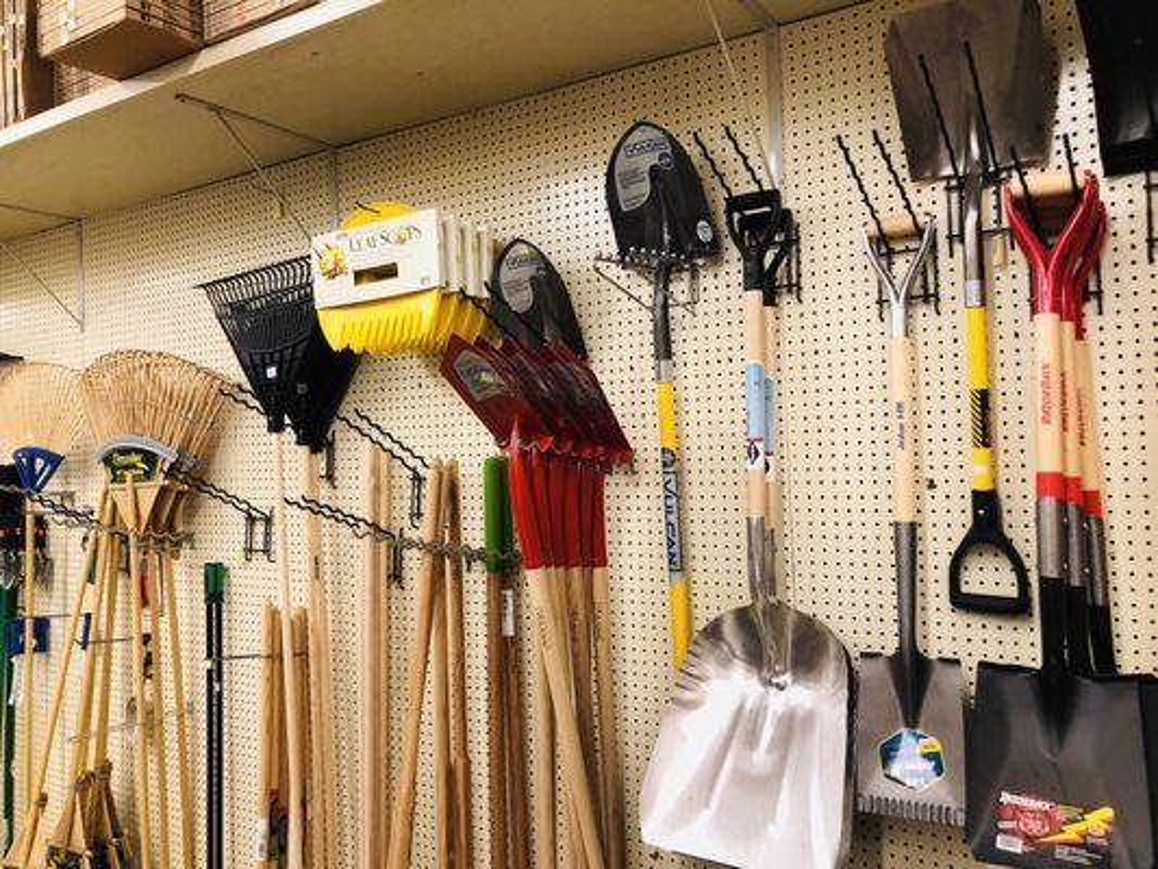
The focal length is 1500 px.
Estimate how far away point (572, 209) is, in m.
3.073
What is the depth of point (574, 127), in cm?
307.9
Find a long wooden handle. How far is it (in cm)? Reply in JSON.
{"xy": [383, 661], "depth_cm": 315.5}
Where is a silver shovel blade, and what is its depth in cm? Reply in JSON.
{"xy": [911, 750], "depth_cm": 252.6}
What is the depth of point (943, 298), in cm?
264.6
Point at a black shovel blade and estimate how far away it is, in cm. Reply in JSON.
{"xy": [1059, 772], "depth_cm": 237.8}
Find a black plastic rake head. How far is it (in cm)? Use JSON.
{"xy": [283, 346], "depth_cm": 329.0}
